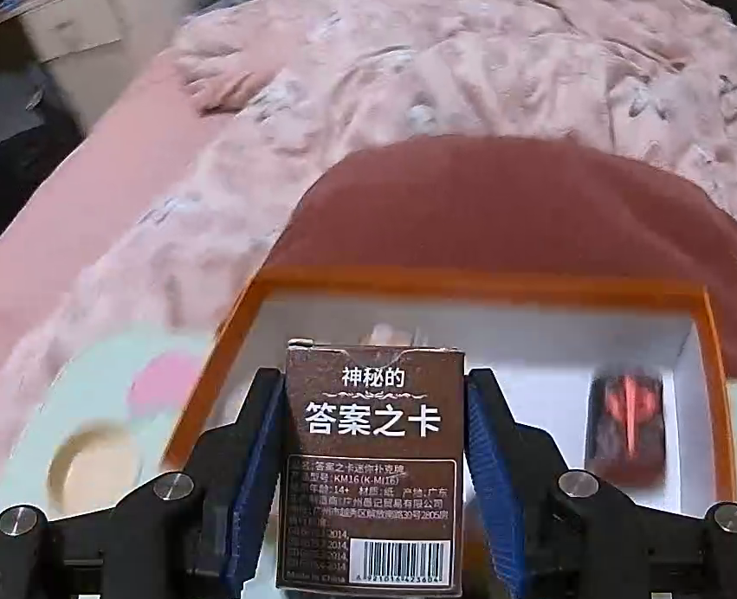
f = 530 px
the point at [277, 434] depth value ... 106 mm.
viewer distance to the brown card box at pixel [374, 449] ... 108 mm.
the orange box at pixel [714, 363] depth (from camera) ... 197 mm.
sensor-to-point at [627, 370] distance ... 261 mm.
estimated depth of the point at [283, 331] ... 295 mm.
